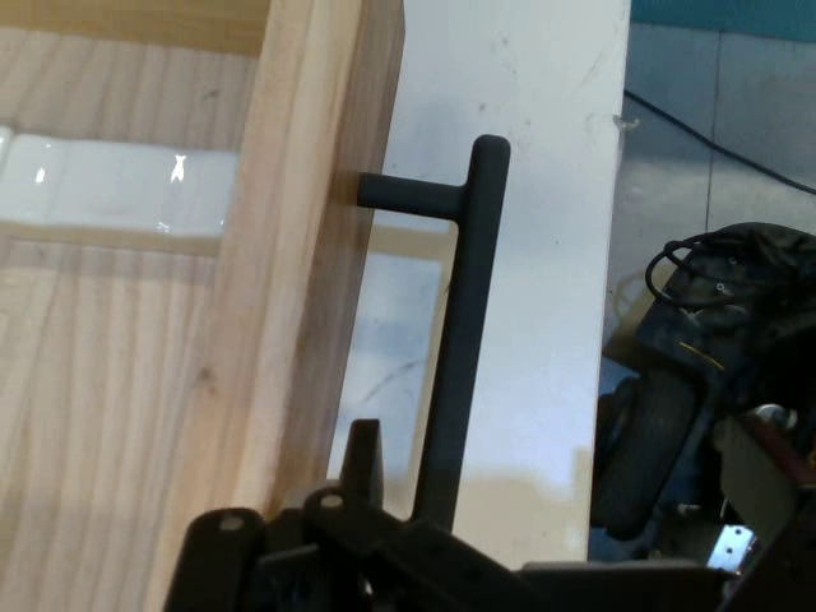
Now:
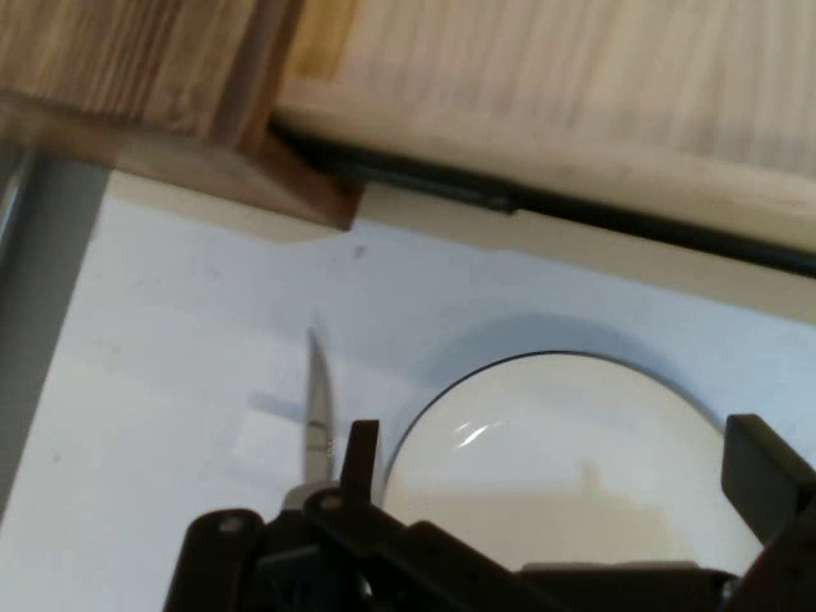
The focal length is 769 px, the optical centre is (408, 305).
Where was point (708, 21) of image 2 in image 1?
[10, 371]
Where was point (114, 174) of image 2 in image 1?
out of view
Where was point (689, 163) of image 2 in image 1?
out of view
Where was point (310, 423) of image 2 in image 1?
out of view
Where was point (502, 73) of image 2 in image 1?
out of view
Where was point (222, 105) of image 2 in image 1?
out of view
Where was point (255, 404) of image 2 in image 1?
out of view
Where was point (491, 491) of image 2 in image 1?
out of view
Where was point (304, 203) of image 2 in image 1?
out of view
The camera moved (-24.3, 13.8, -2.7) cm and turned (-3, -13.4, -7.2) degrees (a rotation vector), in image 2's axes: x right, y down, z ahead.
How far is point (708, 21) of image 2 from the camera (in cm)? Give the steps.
Match in image 1: (10, 371)
Lens distortion: small
Without the rotation = (10, 371) rotated by (3, 13.4, 7.2) degrees = (215, 291)
Shift in x = 215 - 708 = -493 px
Pixels from centre = 215 - 408 = -193 px
Depth = (focal length · move right - pixels from centre · move ahead) / shift = (769 · (-24.3) - (-193) · (-2.7)) / (-493) = (-18686.7 - 521.1) / (-493) = -19207.8 / (-493) = 39.0 cm
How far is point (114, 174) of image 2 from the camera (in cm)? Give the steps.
Match in image 1: out of view, so can't triangulate
Depth by eye ≈ 51.4 cm
